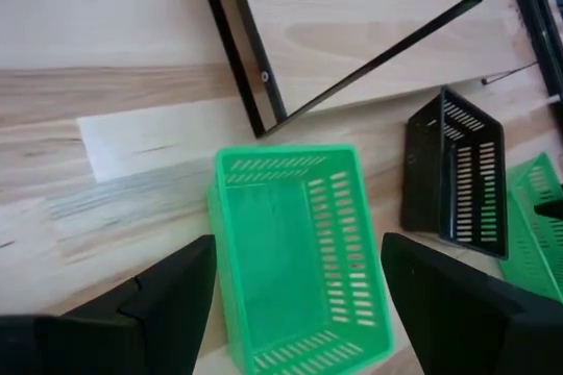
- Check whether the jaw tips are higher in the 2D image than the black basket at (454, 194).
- no
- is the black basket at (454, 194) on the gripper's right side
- yes
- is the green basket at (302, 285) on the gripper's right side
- yes
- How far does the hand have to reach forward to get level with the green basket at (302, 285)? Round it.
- 5 inches
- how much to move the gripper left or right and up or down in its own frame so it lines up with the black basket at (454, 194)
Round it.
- 8 inches right, then 3 inches down
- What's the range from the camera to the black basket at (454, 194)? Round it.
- 16 inches
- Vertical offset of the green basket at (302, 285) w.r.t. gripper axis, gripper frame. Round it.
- 4 inches down
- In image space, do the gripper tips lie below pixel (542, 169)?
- yes
